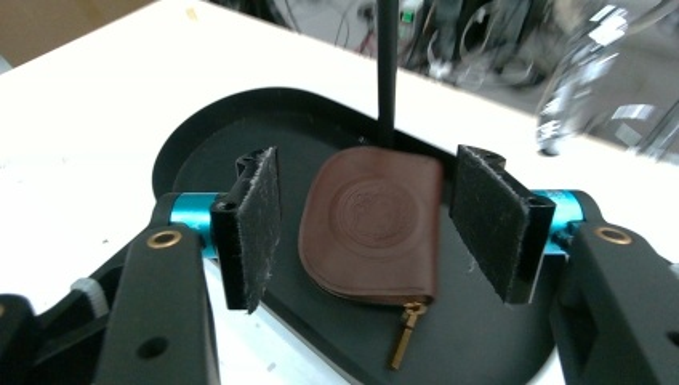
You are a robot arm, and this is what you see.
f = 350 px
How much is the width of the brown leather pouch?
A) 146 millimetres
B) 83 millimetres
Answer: B) 83 millimetres
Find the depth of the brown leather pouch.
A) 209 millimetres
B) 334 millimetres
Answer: A) 209 millimetres
